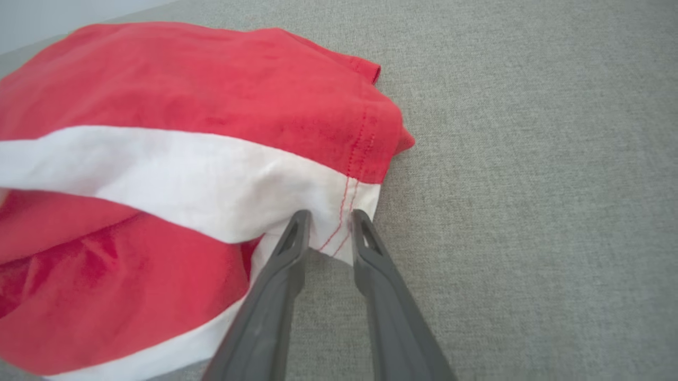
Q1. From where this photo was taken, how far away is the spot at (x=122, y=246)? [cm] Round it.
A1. Maybe 10 cm.

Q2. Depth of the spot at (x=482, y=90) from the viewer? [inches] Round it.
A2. Approximately 6 in.

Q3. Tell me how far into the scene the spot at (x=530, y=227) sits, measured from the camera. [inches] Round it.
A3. It's about 4 in away.

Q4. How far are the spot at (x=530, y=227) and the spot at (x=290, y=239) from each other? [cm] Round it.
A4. My estimate is 11 cm.

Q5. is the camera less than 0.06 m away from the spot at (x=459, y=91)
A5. Nope

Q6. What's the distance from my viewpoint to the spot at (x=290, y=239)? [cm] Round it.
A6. About 8 cm.

